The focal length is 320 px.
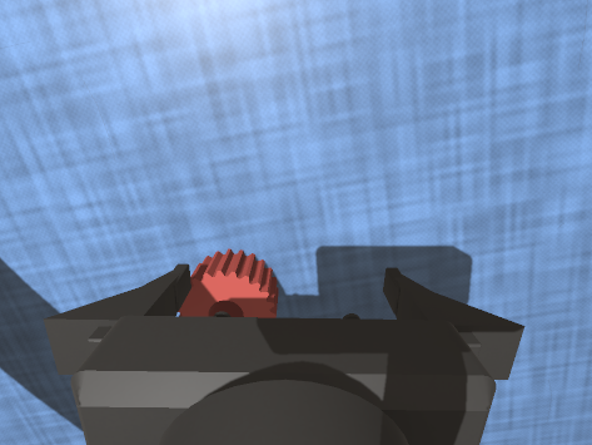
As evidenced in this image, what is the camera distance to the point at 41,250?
0.15m

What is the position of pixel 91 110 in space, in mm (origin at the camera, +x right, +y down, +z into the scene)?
(-85, -46, 131)

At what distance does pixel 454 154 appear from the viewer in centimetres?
13.8

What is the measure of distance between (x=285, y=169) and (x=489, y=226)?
9.8cm

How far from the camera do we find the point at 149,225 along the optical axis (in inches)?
5.85

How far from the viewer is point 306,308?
0.16 m

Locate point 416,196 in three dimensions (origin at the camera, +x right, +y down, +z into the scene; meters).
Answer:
(0.054, -0.012, 0.144)

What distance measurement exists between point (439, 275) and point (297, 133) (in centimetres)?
9.7

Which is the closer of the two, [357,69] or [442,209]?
[357,69]

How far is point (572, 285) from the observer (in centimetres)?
16.0

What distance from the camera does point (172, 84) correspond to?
0.13 metres

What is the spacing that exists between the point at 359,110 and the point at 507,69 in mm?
60

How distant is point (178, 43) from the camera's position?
12.3cm

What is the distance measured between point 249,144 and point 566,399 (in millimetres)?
225

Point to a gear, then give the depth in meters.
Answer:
(232,287), 0.135 meters

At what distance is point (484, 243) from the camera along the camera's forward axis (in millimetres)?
152
